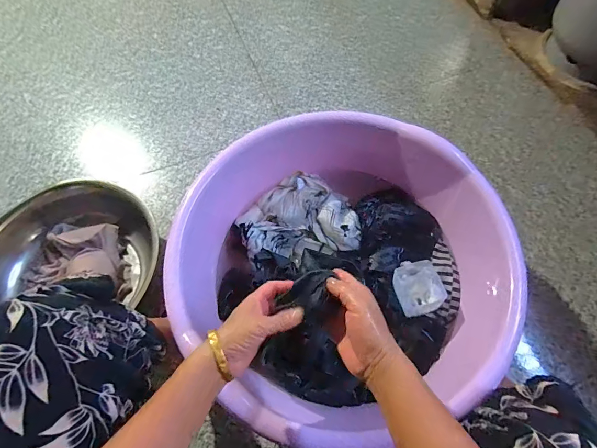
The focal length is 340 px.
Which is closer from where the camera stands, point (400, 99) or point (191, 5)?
point (400, 99)

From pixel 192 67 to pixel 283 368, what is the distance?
0.920m

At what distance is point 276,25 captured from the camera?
3.767ft

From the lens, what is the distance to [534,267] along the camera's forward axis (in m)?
0.776

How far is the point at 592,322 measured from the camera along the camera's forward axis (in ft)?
2.378

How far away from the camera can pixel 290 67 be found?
3.470ft

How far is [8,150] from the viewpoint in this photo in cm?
93.3

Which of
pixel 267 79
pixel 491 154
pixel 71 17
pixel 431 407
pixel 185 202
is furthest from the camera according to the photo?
pixel 71 17

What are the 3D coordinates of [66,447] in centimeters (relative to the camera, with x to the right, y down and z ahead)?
(-20.0, 19.3, 29.7)

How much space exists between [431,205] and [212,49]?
859 mm

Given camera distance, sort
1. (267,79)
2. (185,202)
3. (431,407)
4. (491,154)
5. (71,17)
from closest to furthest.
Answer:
(431,407) < (185,202) < (491,154) < (267,79) < (71,17)

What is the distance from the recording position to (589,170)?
2.849ft

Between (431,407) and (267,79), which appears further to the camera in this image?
(267,79)

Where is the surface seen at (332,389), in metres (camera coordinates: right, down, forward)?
(0.057, 0.279, 0.579)

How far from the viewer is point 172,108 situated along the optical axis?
0.988m

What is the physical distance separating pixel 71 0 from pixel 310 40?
888mm

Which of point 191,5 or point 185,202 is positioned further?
point 191,5

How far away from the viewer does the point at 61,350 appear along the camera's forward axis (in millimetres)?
306

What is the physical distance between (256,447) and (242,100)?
863 millimetres

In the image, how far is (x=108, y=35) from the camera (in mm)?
1136

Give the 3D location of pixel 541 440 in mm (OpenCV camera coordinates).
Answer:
(214, 190, 302)

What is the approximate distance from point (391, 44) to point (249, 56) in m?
0.453

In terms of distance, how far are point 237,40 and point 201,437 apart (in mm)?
1107
